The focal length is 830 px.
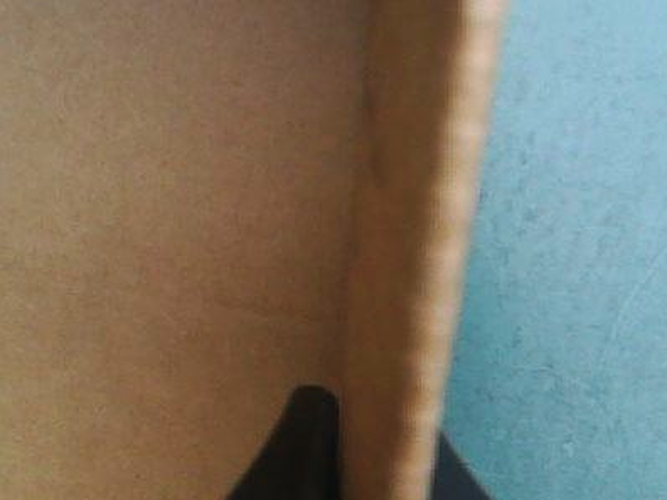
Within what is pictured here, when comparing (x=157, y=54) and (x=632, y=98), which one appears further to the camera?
(x=632, y=98)

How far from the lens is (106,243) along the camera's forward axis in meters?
0.179

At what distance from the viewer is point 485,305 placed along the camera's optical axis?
26.3 cm

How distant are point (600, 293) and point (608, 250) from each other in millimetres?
14

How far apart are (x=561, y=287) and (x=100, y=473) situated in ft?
0.484

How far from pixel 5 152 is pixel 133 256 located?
0.034 m

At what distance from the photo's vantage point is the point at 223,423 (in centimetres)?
18.7

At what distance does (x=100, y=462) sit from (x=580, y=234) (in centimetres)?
15.6

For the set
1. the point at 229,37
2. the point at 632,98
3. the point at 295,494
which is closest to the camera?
the point at 295,494

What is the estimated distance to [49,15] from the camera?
16.6 cm

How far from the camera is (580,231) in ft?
0.854

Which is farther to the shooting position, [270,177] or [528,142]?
[528,142]

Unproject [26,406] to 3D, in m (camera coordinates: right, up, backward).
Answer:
(-0.070, -0.035, -0.192)

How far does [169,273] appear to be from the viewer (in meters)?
0.179

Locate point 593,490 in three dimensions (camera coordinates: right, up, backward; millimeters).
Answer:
(81, -75, -261)

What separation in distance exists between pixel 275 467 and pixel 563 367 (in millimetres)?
185

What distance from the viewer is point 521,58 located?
0.261 metres

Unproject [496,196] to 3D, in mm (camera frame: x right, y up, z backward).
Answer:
(51, 17, -262)

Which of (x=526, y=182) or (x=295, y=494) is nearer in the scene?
(x=295, y=494)

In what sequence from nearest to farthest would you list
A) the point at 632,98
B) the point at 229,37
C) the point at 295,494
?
the point at 295,494
the point at 229,37
the point at 632,98

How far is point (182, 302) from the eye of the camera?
0.181m

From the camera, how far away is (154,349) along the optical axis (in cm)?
18.5

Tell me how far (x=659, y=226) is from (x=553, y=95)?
53mm
